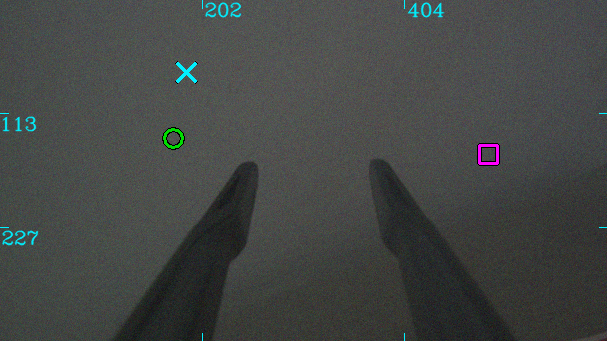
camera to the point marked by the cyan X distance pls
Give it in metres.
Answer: 0.422 m.
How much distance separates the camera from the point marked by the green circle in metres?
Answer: 0.457 m.
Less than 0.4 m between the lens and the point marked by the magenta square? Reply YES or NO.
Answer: NO.
